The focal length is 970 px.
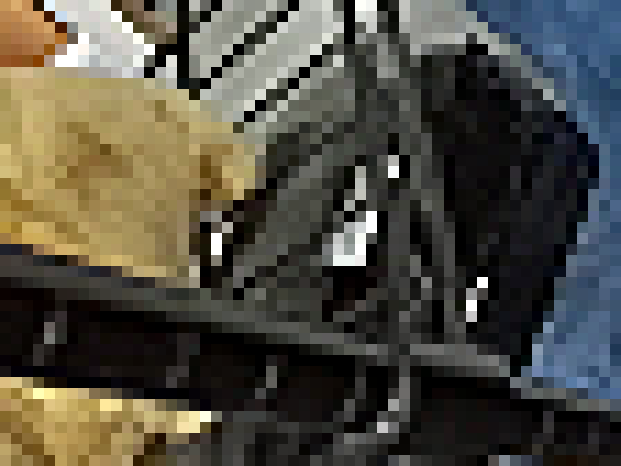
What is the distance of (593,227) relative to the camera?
0.540 m

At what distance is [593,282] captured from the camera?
51.2 centimetres

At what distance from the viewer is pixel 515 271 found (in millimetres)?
529

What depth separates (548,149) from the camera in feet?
1.764

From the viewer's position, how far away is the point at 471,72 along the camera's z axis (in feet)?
1.776
